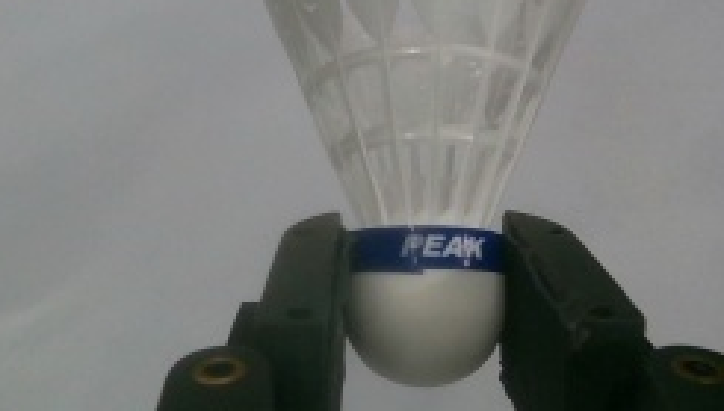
The depth of the white shuttle at (427,170) is 7.9 centimetres.
From the viewpoint of this photo, pixel (1,371) is 22.2 centimetres away.
From the lens, pixel (492,264) is about 8.5 centimetres away.
Pixel (229,190) lies at roughly 27.5 centimetres from the camera.
The 3D distance between pixel (229,190) and the white shuttle at (427,170) comes to 20.6 centimetres.
